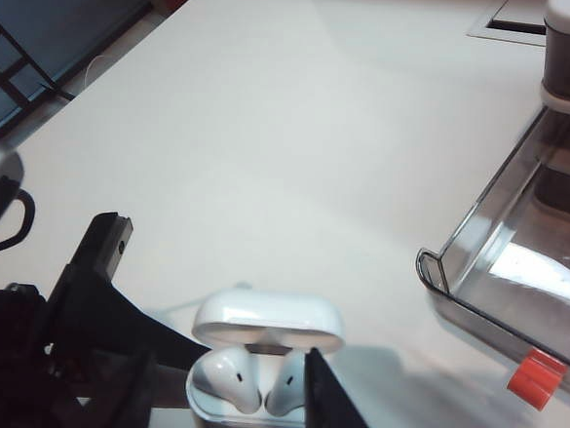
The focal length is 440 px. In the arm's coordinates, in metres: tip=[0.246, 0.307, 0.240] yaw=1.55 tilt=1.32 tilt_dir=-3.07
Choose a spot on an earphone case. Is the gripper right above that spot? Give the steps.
Earphone case: at (265, 365)
Spot straight below the gripper: (277, 410)
Error right in the picture: about -0.005 m
Error up in the picture: about 0.013 m
Picture right, in the arm's axes = (cos(yaw), sin(yaw)) = (cos(1.55), sin(1.55)) = (0.021, 1.000)
Picture up, in the arm's axes = (-sin(yaw), cos(yaw)) = (-1.000, 0.021)
Move = error right * picture right + error up * picture up = -0.005 * (0.021, 1.000) + 0.013 * (-1.000, 0.021) = (-0.013, -0.005) m
New position = tip + move = (0.246, 0.307) + (-0.013, -0.005) = (0.233, 0.302) m
Distance to move = sqrt((-0.013)^2 + (-0.005)^2) = 0.014 m
Lined up (within 0.02 m)? 0.014 < 0.02, so yes
